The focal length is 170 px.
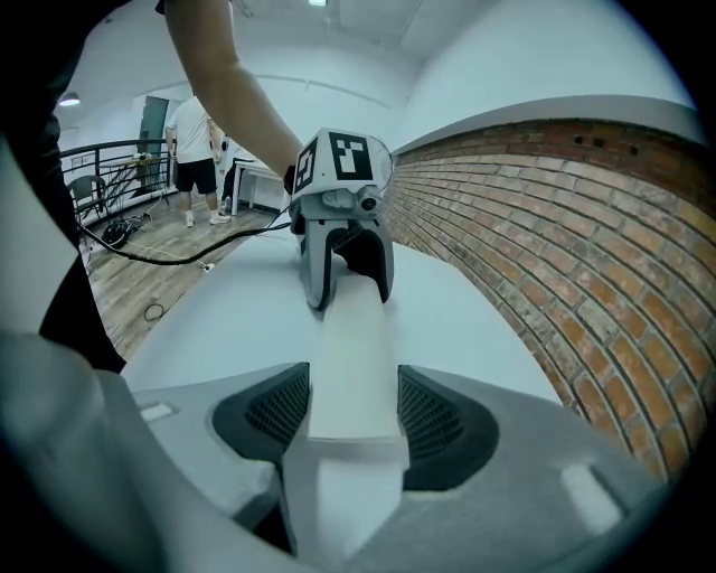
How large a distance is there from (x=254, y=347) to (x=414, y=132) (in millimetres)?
1917

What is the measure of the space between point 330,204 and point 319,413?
186 mm

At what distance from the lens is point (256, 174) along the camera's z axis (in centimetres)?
209.3

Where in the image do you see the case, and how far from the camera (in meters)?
(352, 359), 0.108 meters

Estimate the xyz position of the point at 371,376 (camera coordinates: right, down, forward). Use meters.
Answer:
(0.010, 0.060, 0.101)

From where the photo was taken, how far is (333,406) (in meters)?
0.086

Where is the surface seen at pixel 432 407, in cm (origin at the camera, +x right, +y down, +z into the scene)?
(3.3, 5.5, 6.1)

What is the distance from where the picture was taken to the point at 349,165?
158mm

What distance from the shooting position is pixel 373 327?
12.9 cm

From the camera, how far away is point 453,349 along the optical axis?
0.692 feet

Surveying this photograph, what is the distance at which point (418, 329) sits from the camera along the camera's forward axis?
225 millimetres

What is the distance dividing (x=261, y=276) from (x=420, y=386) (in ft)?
0.684

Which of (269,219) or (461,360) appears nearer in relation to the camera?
(461,360)

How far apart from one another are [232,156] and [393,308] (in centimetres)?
350.1

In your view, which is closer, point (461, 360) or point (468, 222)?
point (461, 360)

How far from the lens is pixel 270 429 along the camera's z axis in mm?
57

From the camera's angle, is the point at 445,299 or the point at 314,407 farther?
the point at 445,299

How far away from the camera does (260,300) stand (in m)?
0.171
